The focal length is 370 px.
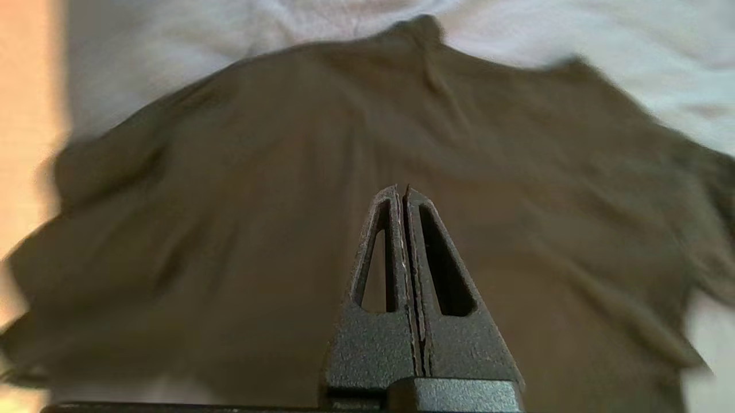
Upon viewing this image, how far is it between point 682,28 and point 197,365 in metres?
0.58

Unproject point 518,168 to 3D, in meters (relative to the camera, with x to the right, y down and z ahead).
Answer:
(0.121, -0.035, 0.298)

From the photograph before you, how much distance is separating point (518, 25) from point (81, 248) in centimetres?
34.7

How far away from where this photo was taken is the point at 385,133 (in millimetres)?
245

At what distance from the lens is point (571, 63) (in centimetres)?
32.2

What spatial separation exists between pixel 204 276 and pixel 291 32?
15.3cm

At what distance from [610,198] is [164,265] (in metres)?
0.37

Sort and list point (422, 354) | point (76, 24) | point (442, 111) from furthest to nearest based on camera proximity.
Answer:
point (442, 111), point (76, 24), point (422, 354)

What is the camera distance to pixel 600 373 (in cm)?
32.9

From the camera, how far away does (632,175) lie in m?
0.36

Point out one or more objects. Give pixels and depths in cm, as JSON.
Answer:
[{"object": "garment", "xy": [259, 218], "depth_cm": 21.0}]

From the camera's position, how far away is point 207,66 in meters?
0.21

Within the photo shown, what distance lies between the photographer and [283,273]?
21.4 centimetres

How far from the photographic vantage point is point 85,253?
0.19 m

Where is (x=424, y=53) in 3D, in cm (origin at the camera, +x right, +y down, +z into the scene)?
(4.0, -11.1, 25.8)

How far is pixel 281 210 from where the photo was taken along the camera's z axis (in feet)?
0.71

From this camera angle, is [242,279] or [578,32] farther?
[578,32]

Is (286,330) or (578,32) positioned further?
(578,32)
